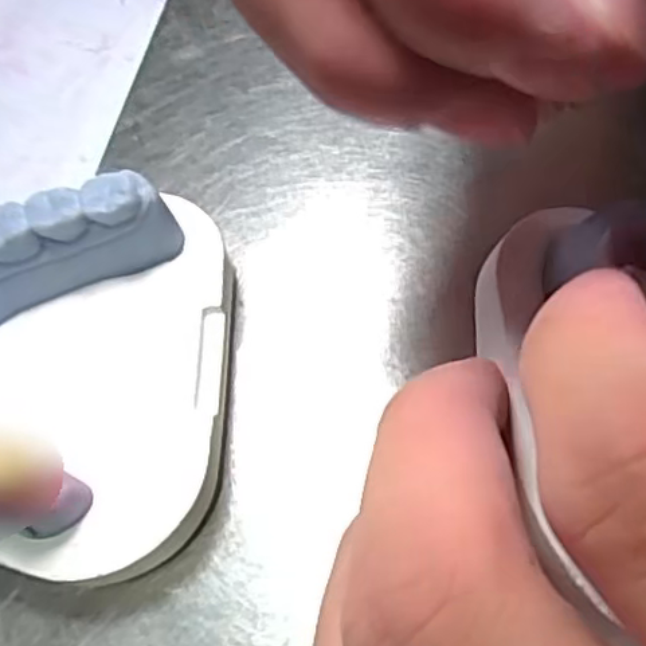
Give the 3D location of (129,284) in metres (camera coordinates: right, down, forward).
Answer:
(-0.038, -0.009, 0.175)

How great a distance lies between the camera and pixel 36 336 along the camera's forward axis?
0.173m

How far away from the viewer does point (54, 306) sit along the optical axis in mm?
175

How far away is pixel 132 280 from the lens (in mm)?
176

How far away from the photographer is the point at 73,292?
0.577ft

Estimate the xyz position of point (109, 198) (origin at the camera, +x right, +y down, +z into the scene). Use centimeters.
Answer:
(-3.9, -2.5, 16.3)

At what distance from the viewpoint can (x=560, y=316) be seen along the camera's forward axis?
0.279ft

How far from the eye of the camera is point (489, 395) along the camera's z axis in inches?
3.89

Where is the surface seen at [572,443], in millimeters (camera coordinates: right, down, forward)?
(21, 10, 64)

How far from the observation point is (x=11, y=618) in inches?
6.22

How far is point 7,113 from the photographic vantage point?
22.6 centimetres

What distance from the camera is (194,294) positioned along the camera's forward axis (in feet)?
0.562
